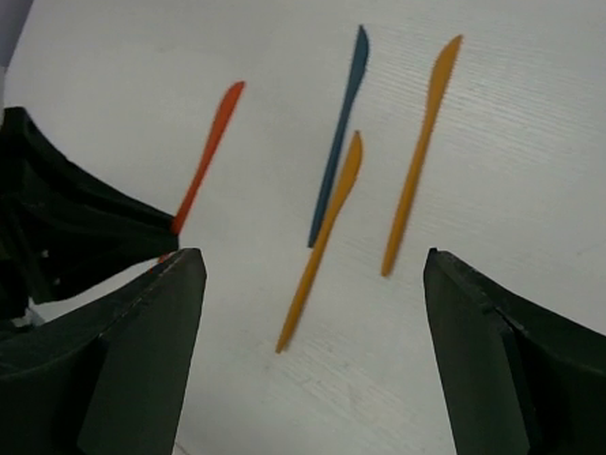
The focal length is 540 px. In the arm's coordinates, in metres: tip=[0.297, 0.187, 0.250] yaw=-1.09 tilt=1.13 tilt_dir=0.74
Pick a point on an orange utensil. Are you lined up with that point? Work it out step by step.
Orange utensil: pixel (441, 71)
Spot straight below the gripper: (492, 280)
Error right in the image ≈ -0.026 m
Error up in the image ≈ 0.156 m
Image right, in the arm's axes = (cos(yaw), sin(yaw)) = (cos(-1.09), sin(-1.09)) = (0.462, -0.887)
Image up, in the arm's axes = (-sin(yaw), cos(yaw)) = (0.887, 0.462)
Move = error right × image right + error up × image up = -0.026 × (0.462, -0.887) + 0.156 × (0.887, 0.462) = (0.126, 0.095) m
Target = tip + move = (0.297, 0.187) + (0.126, 0.095) = (0.423, 0.282) m
Length of the move = √(0.126² + 0.095²) = 0.158 m
Lined up (within 0.02 m)? 0.158 ≥ 0.02, so no
